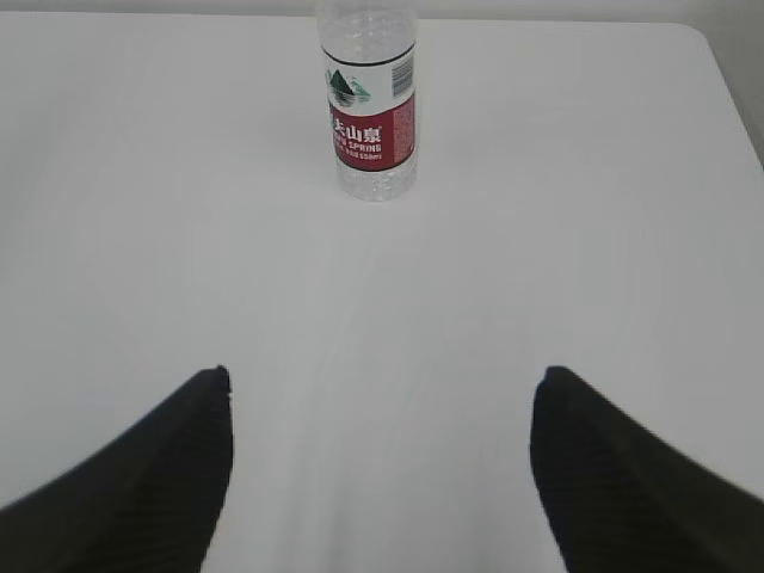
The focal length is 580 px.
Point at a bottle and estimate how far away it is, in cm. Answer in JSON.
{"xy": [367, 35], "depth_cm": 34.9}
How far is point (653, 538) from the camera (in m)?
0.074
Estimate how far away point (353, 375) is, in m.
0.368
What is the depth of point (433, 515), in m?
0.316
